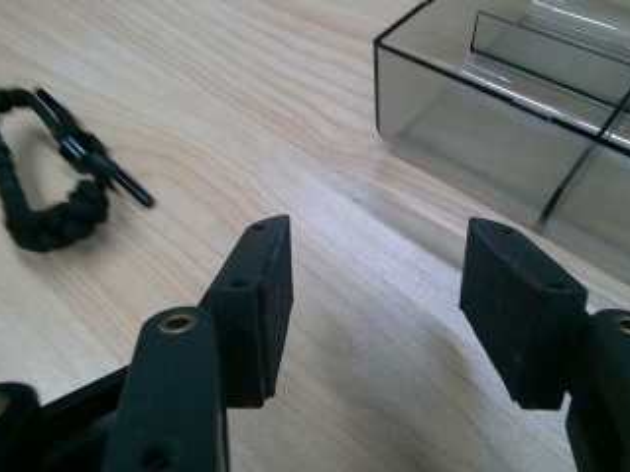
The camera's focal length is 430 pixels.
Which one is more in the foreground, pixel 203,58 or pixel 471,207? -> Out of pixel 203,58 and pixel 471,207, closest to the camera is pixel 471,207.
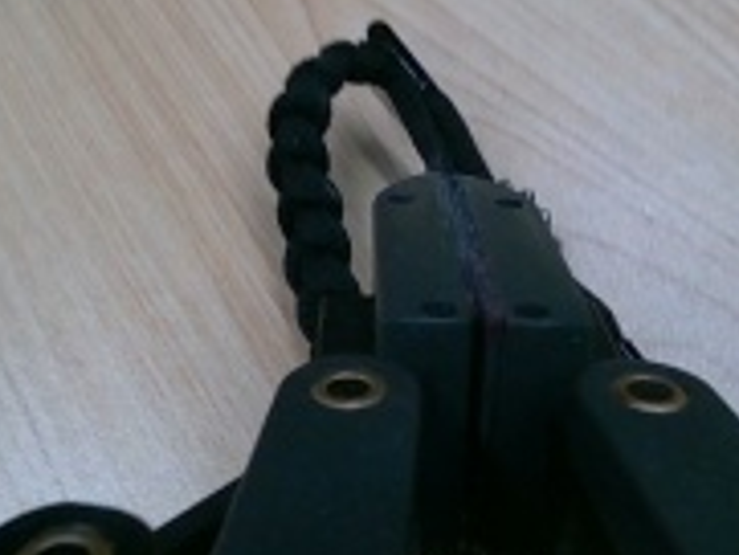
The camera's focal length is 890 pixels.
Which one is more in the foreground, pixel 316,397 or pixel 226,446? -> Out of pixel 316,397 and pixel 226,446, closest to the camera is pixel 316,397.
